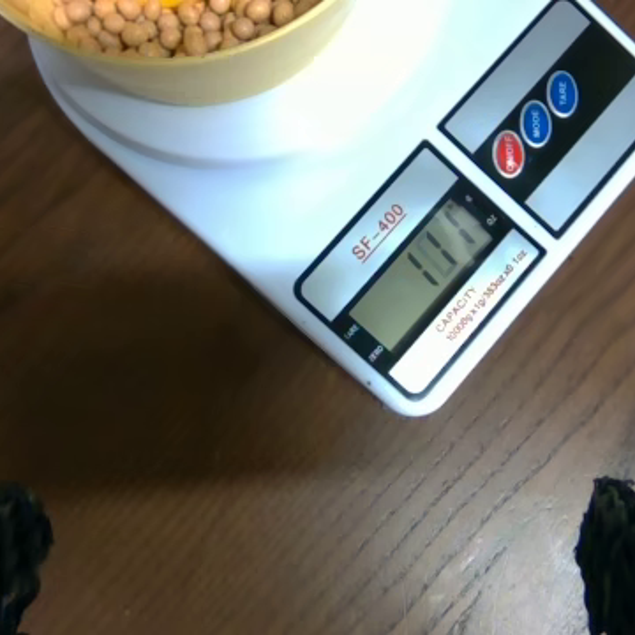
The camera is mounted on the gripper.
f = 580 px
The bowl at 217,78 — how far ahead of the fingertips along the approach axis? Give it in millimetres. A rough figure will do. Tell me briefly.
92 mm ahead.

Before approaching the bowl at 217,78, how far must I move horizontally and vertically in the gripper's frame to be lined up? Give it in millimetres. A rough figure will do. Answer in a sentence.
It's 26 mm left and 63 mm up.

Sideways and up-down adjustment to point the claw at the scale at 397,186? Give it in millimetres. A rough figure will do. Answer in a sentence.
Move 26 mm right and 28 mm up.

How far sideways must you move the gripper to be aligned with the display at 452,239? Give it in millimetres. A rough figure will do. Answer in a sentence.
It comes to 44 mm right.

